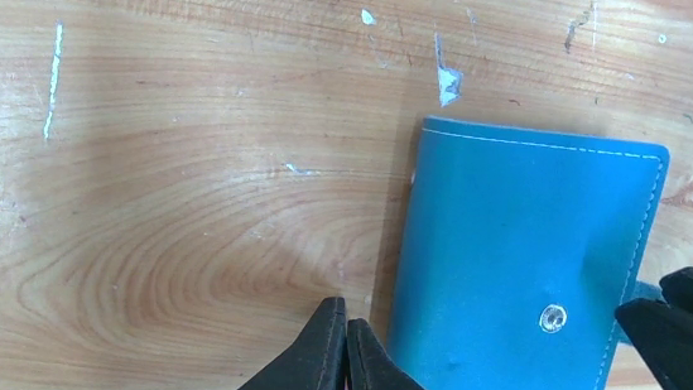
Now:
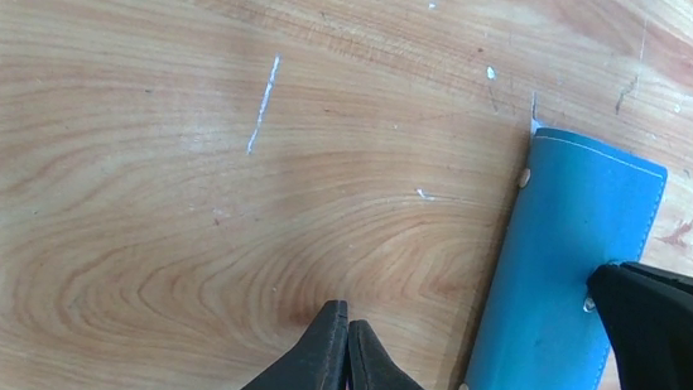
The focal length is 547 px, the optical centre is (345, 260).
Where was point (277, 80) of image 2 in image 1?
[64, 52]
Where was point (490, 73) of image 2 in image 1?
[366, 18]
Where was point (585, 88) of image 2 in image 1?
[513, 25]
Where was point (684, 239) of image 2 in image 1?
out of view
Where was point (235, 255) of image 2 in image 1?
[55, 253]
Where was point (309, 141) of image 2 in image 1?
[124, 120]
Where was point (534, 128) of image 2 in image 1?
[444, 79]
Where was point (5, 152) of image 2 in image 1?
out of view
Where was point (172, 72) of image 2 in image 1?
out of view
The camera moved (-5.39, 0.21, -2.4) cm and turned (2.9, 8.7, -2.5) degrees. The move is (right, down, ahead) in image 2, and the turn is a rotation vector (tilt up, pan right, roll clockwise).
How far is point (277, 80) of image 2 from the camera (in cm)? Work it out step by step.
Match in image 1: (64, 52)
Lens distortion: small
With the camera's turn undone = (64, 52) rotated by (-2.9, -8.7, 2.5) degrees = (-34, 50)
Parallax in x = -34 - 277 = -311 px
Pixels from centre = -34 - 345 = -379 px
Depth = (focal length · move right - pixels from centre · move ahead) / parallax = (547 · (-5.39) - (-379) · (-2.4)) / (-311) = (-2948.33 - 909.6) / (-311) = -3857.93 / (-311) = 12.4 cm
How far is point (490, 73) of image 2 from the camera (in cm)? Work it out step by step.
Match in image 1: (366, 18)
Lens distortion: small
With the camera's turn undone = (366, 18) rotated by (-2.9, -8.7, 2.5) degrees = (293, 49)
Parallax in x = 293 - 490 = -197 px
Pixels from centre = 293 - 345 = -52 px
Depth = (focal length · move right - pixels from centre · move ahead) / parallax = (547 · (-5.39) - (-52) · (-2.4)) / (-197) = (-2948.33 - 124.8) / (-197) = -3073.13 / (-197) = 15.6 cm
